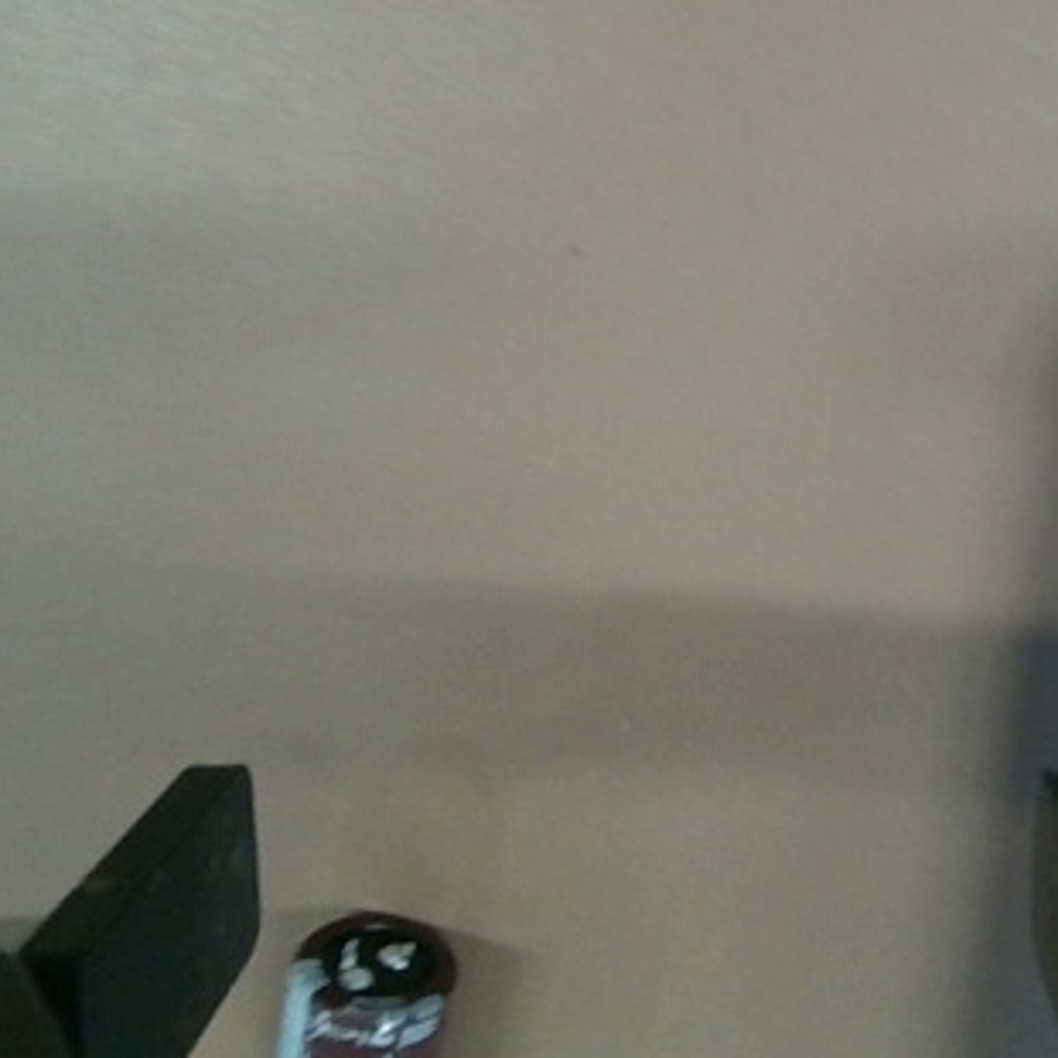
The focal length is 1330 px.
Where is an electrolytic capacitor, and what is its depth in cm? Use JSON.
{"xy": [370, 1039], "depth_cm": 23.1}
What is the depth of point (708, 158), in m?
0.23
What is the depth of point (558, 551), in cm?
24.6
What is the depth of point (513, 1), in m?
0.23
